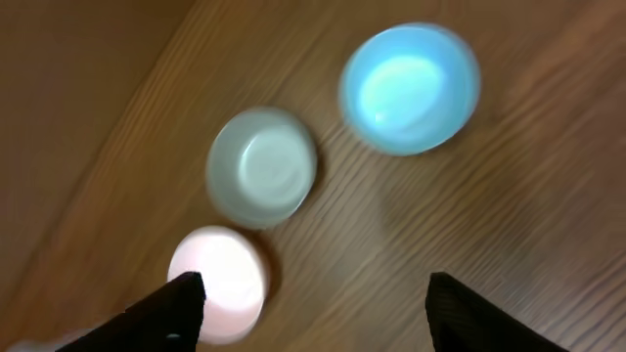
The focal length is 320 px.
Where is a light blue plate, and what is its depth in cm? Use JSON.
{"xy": [409, 89], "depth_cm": 33.2}
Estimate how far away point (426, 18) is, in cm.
32.8
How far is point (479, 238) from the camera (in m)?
0.32
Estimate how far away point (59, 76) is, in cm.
33.9
